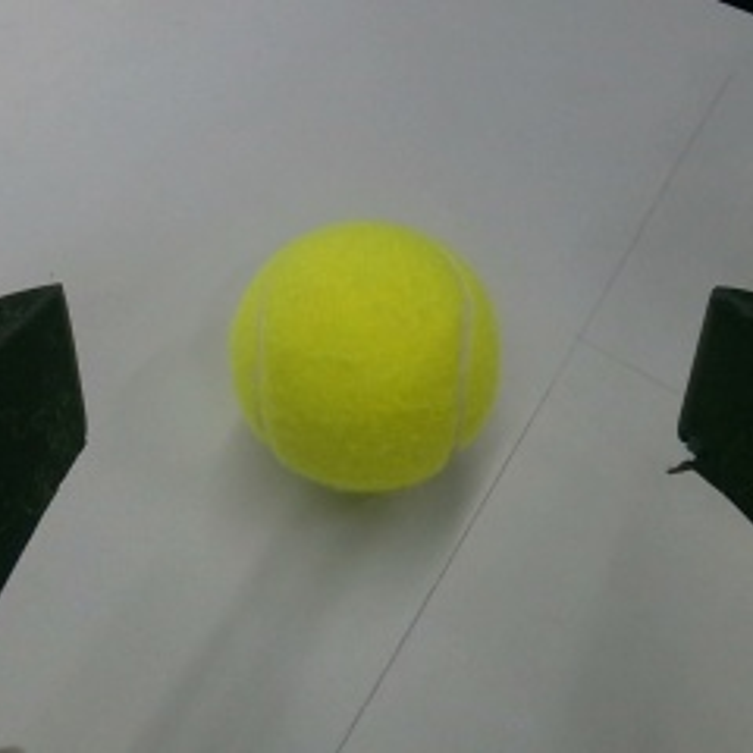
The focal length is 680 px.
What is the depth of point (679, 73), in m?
0.310
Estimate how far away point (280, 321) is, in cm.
14.5
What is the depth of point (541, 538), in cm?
18.3
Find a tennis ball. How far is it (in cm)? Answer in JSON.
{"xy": [365, 340], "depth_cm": 13.9}
